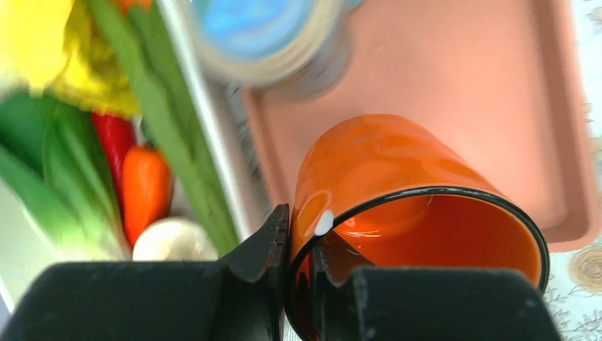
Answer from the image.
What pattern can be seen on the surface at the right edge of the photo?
It has a pale background with a printed floral-looking pattern.

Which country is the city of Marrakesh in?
Morocco

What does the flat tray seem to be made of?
Probably plastic

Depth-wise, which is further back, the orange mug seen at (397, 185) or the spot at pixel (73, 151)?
the spot at pixel (73, 151)

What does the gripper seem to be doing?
Picking up or placing a mug

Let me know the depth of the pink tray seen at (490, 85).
22.6 centimeters

